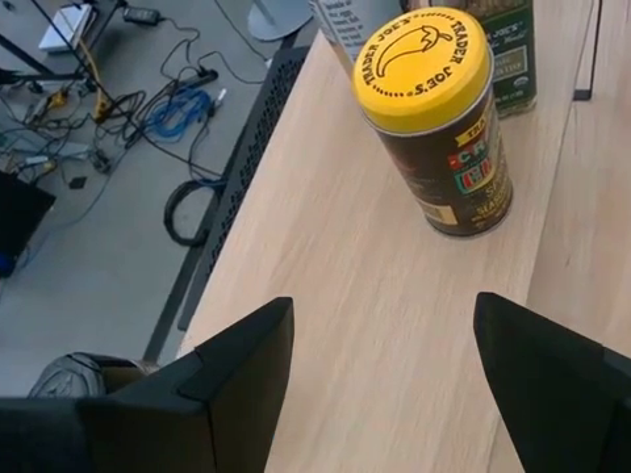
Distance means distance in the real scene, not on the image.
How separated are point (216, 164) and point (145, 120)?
60.8 cm

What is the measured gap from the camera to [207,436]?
56 millimetres

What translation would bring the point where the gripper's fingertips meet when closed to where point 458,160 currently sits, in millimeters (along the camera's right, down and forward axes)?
(36, -49, 52)

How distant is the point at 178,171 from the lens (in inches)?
73.03

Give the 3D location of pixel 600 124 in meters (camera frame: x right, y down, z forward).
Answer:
(0.252, -0.100, 0.355)

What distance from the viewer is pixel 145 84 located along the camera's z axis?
225.2 cm

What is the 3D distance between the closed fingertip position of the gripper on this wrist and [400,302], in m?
0.121

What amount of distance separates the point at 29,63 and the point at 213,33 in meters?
1.135

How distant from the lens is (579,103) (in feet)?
1.217

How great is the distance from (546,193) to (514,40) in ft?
0.253

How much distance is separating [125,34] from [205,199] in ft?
4.949

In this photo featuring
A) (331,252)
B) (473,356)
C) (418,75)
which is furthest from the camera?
(331,252)

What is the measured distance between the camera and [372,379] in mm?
217

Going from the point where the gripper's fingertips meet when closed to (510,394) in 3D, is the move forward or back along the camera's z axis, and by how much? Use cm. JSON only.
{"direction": "back", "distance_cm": 2.5}

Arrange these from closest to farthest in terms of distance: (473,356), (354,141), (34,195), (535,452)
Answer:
(535,452) < (473,356) < (354,141) < (34,195)

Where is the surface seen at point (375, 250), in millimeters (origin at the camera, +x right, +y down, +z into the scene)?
(35, 8, 245)

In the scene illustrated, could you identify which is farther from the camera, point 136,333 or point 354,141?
point 136,333

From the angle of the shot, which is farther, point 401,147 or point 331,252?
point 331,252

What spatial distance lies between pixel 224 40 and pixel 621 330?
2.179 m

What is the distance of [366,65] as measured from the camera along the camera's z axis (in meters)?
0.152

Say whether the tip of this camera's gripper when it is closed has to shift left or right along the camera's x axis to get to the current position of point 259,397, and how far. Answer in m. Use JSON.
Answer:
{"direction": "left", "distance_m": 0.029}

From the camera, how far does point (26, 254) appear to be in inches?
84.47

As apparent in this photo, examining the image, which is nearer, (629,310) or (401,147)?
(401,147)

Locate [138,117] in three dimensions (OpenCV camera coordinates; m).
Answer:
(-0.857, -0.581, 2.155)

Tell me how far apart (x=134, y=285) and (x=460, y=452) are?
5.613ft

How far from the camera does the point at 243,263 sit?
286 mm

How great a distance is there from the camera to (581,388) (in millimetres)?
61
